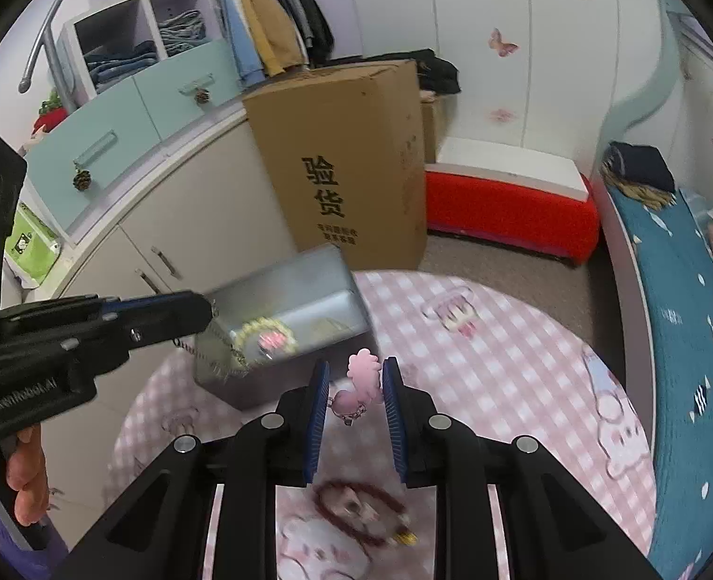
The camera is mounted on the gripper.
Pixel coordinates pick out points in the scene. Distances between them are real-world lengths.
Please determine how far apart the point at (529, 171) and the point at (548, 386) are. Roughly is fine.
roughly 1050 mm

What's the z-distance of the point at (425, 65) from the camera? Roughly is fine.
roughly 775 mm

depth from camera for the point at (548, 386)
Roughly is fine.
roughly 201 mm

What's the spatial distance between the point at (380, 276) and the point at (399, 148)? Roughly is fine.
roughly 550 mm

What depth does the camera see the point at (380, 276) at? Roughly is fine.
roughly 309 mm

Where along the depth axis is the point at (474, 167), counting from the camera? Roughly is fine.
roughly 989 mm

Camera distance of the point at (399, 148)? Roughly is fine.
roughly 711 mm

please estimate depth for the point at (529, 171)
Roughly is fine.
roughly 931 mm

